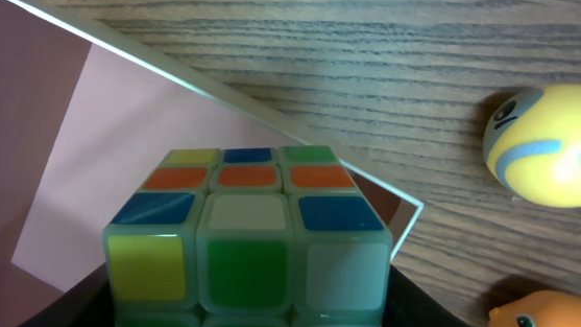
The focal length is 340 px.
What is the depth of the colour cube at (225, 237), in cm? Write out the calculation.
Physical size: about 5.4 cm
Edge pixels: (105, 241), (389, 233)
Size in the image = sqrt((389 - 105)^2 + (241 - 233)^2) = 284 px
Depth = focal length * physical size / size in the image = 340 * 5.4 / 284 = 6.5 cm
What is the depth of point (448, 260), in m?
0.206
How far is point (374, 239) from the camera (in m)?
0.062
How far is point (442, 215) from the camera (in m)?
0.203
